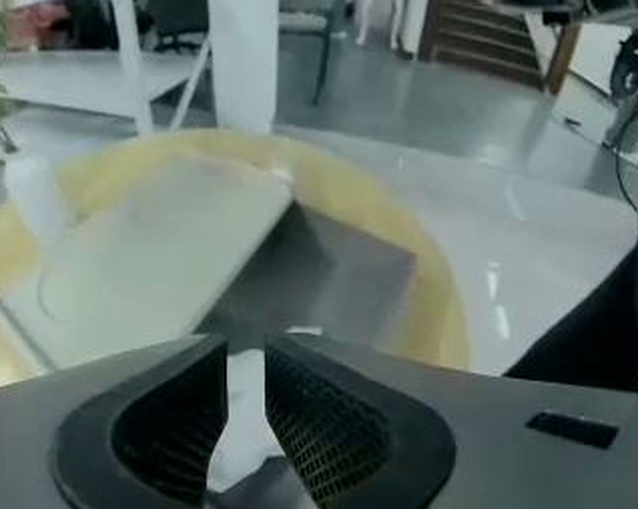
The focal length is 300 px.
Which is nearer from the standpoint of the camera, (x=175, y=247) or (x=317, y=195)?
(x=175, y=247)

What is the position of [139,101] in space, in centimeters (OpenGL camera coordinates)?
(-54.5, 46.6, -74.4)

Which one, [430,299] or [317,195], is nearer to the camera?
[430,299]

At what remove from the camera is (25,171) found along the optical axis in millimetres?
199

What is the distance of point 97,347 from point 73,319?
0.032m

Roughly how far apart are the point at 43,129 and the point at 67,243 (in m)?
2.099

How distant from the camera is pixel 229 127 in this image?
129.3cm

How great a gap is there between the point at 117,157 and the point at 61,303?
0.325 meters

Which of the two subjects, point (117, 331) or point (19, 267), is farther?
point (19, 267)

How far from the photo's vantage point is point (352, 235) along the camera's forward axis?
0.302 meters

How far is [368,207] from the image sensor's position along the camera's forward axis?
1.376 feet

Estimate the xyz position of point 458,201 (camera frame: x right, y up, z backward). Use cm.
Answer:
(57.1, 19.7, -122.8)

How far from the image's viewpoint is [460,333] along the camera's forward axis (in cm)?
31.1

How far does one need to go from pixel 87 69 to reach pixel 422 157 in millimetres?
1676

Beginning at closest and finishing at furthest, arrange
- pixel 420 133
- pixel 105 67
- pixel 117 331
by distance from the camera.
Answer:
1. pixel 117 331
2. pixel 105 67
3. pixel 420 133

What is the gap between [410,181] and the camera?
4.142 ft

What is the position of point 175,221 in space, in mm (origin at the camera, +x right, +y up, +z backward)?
(-122, 25, -240)

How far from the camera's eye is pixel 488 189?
4.314ft

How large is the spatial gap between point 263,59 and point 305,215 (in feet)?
3.766

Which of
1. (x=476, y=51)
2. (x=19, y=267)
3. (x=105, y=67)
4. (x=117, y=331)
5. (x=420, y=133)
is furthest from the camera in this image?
(x=476, y=51)

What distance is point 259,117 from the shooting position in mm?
1297

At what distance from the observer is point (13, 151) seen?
18.8 centimetres

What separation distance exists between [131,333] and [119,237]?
0.296 ft
